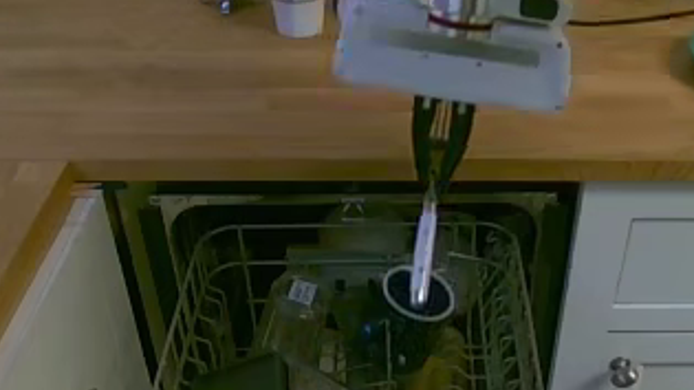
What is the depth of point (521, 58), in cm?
72.4
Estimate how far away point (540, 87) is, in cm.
73.0
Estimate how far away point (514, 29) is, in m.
0.701
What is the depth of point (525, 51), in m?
0.721
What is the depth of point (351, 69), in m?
0.741
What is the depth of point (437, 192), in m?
0.791
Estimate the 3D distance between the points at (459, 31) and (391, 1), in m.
0.064
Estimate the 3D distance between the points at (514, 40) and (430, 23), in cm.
7.0
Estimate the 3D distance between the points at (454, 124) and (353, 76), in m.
0.097
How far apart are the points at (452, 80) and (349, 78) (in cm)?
8.8
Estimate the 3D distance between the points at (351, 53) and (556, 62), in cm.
17.0
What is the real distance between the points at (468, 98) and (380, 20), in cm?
9.8
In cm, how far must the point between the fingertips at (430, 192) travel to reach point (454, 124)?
7.4
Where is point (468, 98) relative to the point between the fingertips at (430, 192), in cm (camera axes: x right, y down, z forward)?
2.9, -7.6, -6.3
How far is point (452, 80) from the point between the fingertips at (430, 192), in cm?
11.4
